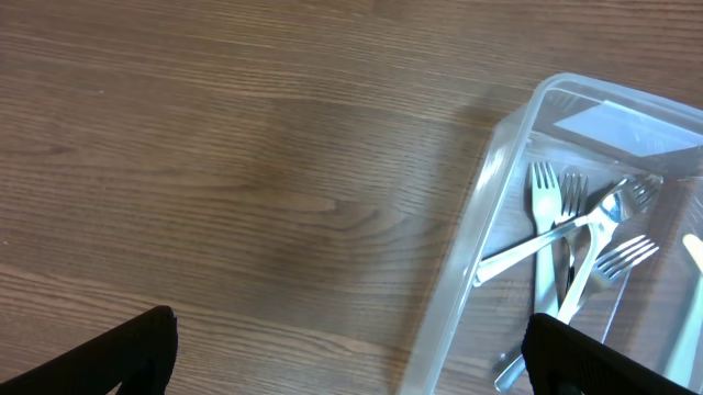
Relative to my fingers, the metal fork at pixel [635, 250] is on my right.
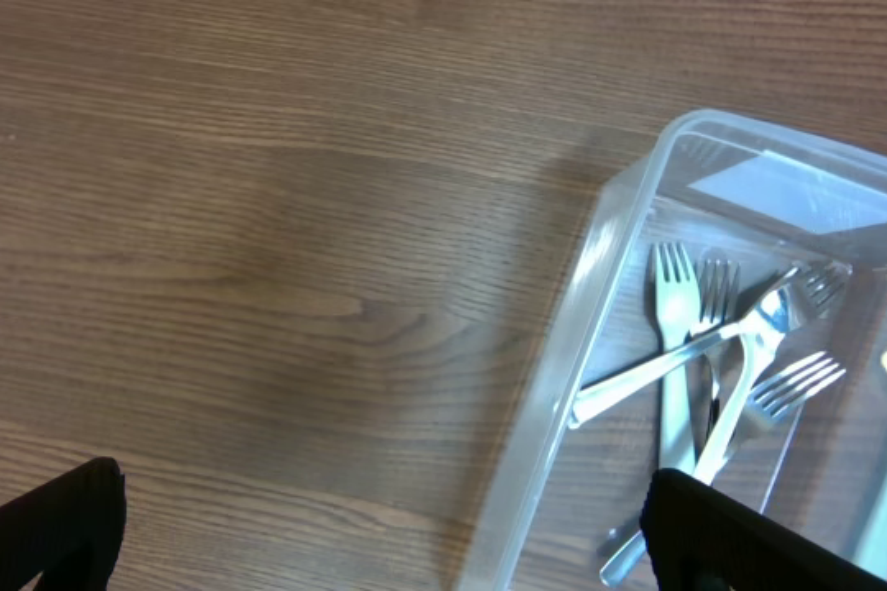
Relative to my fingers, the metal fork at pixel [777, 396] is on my right.
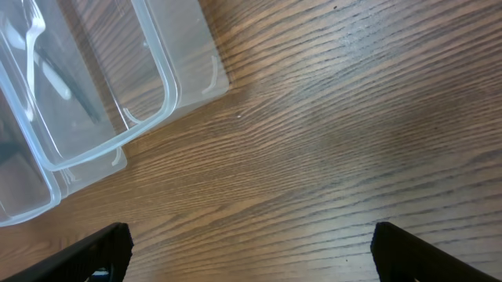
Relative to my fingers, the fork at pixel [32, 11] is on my left.
